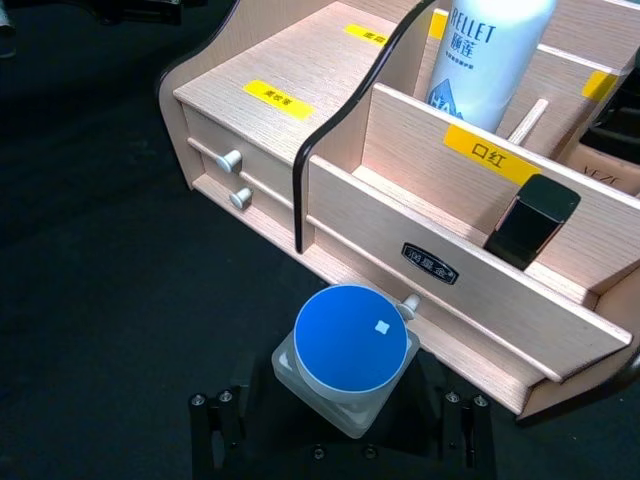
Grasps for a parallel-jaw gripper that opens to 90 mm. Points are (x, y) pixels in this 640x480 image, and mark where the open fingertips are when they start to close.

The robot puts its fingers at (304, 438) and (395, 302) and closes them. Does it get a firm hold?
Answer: No

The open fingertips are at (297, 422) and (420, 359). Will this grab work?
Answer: Yes

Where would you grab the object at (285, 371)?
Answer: [[264, 329], [420, 382]]

